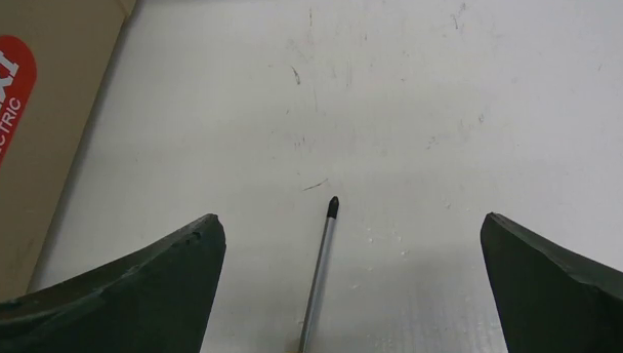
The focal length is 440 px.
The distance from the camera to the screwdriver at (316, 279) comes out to 21 centimetres.
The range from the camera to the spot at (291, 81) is 25 centimetres.
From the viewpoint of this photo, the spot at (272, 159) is 24 centimetres away.
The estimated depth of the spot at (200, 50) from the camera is 27 centimetres.
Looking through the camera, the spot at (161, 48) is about 27 centimetres away.
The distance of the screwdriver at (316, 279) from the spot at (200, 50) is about 15 centimetres.
